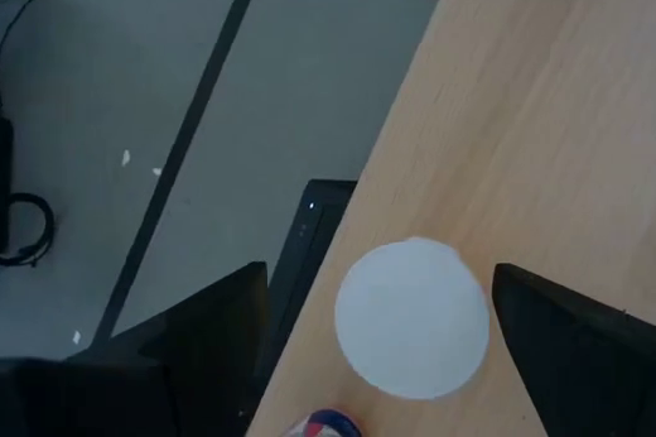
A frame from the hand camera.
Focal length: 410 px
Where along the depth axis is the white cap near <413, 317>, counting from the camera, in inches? About 4.5 inches from the camera.
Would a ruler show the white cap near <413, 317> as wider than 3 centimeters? Yep.
